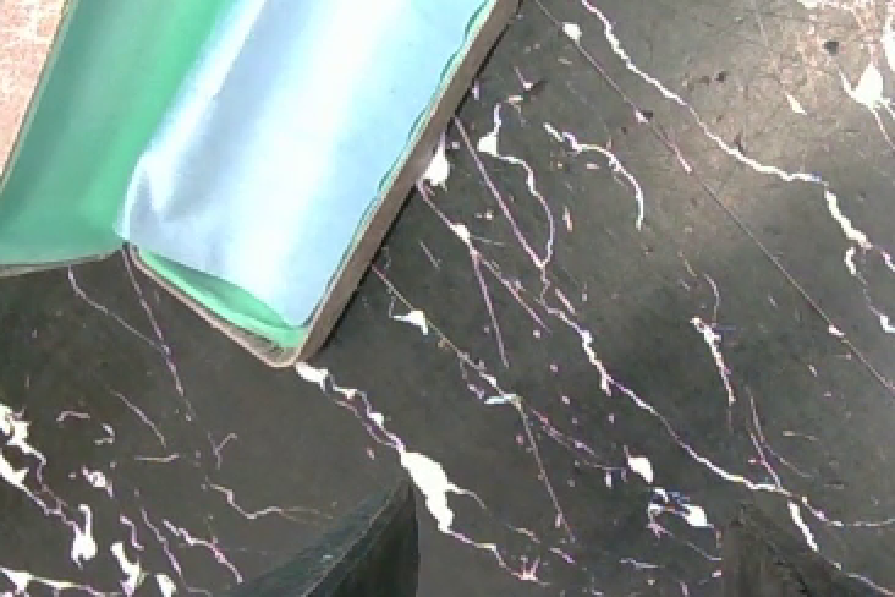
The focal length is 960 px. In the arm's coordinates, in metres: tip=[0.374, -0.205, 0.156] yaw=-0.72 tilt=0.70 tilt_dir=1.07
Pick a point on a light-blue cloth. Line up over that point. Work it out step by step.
Light-blue cloth: at (311, 86)
Going straight down, the gripper lands at: (653, 366)
Error right in the image ≈ -0.100 m
Error up in the image ≈ 0.080 m
Image right, in the arm's axes = (cos(yaw), sin(yaw)) = (cos(-0.72), sin(-0.72)) = (0.752, -0.659)
Image up, in the arm's axes = (-sin(yaw), cos(yaw)) = (0.659, 0.752)
Move = error right × image right + error up × image up = -0.100 × (0.752, -0.659) + 0.080 × (0.659, 0.752) = (-0.022, 0.126) m
Target = tip + move = (0.374, -0.205) + (-0.022, 0.126) = (0.352, -0.079) m
Distance to move = √((-0.022)² + 0.126²) = 0.128 m
Already lined up (within 0.02 m)? 0.128 ≥ 0.02, so no
